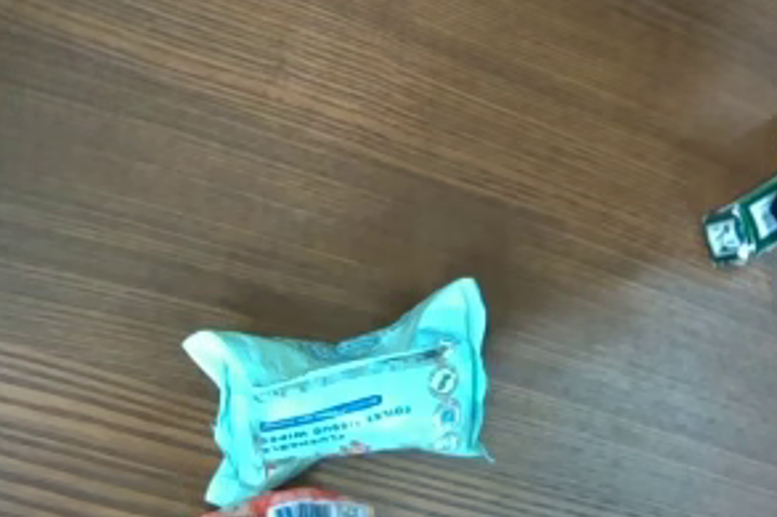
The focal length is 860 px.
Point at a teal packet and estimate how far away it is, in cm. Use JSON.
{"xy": [380, 391], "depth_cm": 33.6}
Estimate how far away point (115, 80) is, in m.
0.338
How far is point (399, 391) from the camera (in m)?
0.338
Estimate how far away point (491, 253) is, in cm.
39.1
